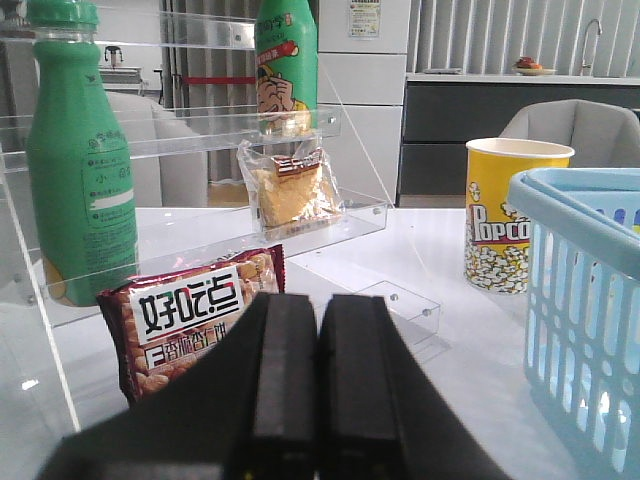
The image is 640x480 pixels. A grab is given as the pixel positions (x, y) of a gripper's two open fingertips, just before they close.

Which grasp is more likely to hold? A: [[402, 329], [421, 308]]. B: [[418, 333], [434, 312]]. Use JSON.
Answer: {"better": "B", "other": "slips"}

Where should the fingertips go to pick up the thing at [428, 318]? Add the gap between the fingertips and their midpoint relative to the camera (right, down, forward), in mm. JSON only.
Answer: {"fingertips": [[415, 325], [443, 320]], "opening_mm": 34, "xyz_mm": [116, 112, 524]}

